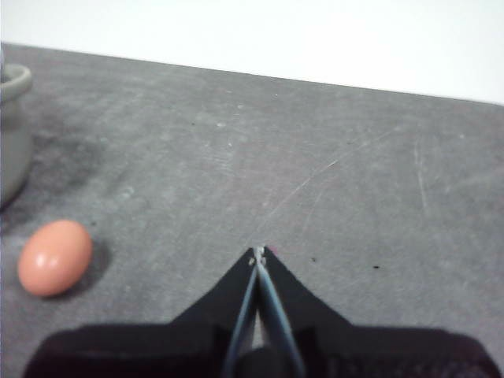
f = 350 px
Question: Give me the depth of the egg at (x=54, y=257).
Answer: Around 238 mm.

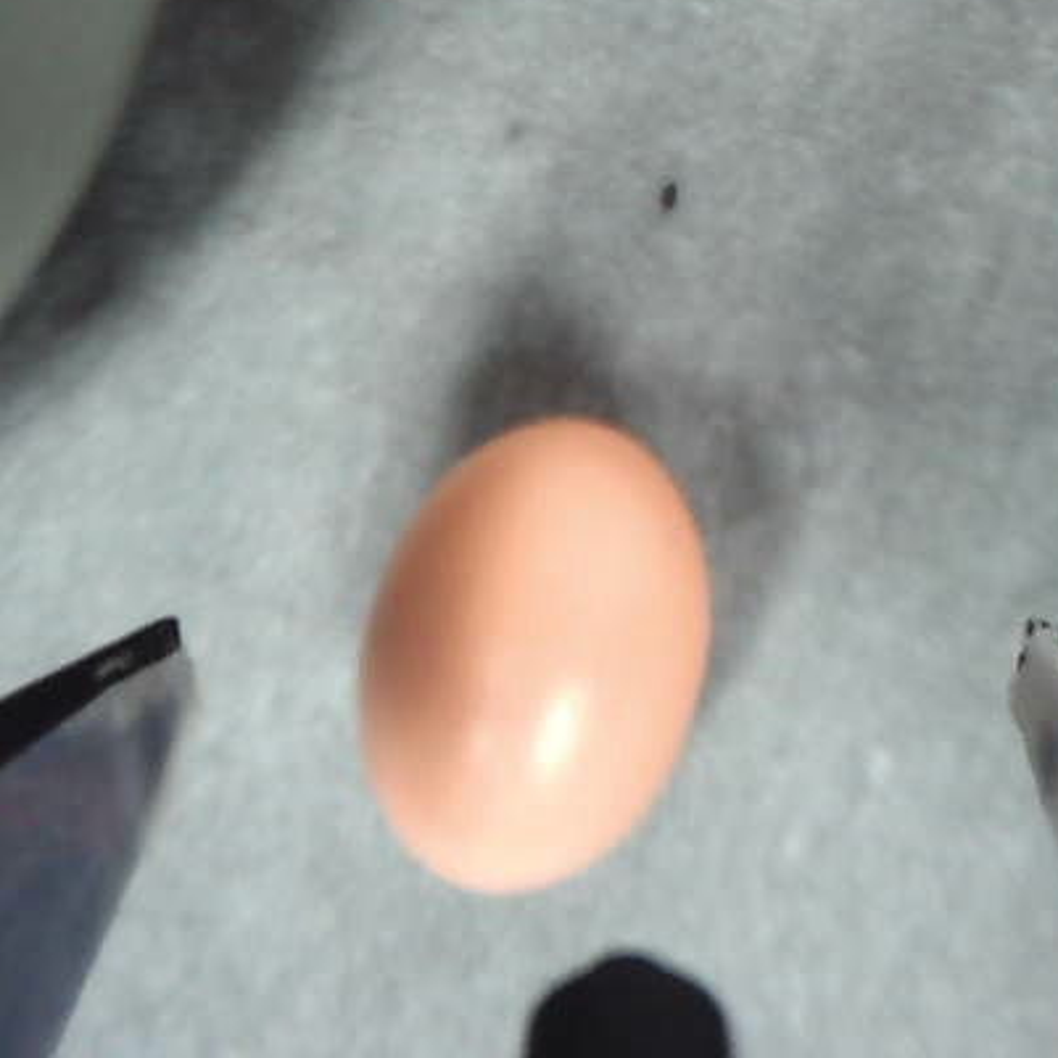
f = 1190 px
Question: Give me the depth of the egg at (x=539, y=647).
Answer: Around 139 mm.

